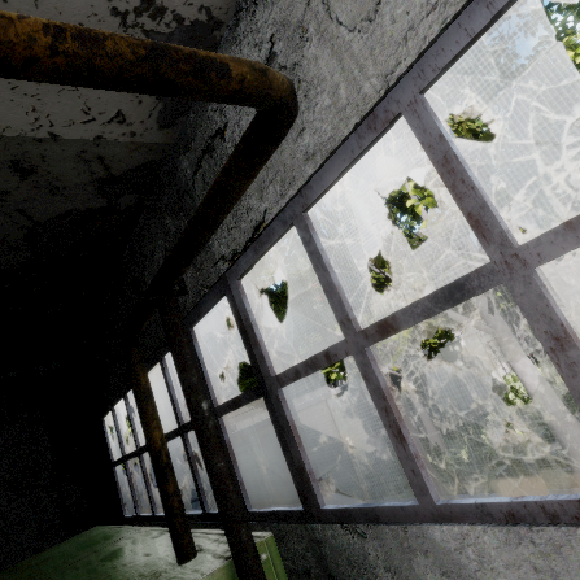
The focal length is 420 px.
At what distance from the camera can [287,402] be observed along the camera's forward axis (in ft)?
13.4

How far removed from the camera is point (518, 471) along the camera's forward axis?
419 inches

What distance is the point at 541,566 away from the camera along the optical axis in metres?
2.35

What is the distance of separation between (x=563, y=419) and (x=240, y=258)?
7006 millimetres

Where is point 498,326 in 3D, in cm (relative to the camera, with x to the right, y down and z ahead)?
(404, 67, 832)

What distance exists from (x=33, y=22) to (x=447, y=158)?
2.11 metres

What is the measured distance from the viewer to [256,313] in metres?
4.32

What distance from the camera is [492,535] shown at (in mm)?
2535

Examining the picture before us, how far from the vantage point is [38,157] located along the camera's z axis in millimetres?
4247

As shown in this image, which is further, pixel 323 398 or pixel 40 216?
pixel 323 398

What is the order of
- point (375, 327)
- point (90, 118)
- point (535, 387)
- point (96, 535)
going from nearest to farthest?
point (375, 327)
point (90, 118)
point (96, 535)
point (535, 387)

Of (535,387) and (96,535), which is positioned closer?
(96,535)

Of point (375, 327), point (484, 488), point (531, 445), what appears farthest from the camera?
point (531, 445)

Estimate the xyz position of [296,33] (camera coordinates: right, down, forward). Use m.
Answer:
(0.05, -1.96, 3.00)

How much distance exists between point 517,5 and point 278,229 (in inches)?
88.2

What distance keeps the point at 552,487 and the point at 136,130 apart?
1091 centimetres

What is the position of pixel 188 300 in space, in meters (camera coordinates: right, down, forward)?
(-1.29, 0.11, 5.26)

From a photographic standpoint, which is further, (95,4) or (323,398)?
(323,398)

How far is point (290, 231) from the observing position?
3.65m

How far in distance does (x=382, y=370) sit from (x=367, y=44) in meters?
2.22

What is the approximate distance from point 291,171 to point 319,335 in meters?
16.5

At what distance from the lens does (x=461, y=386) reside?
19689 millimetres

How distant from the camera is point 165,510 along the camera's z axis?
2.77 meters
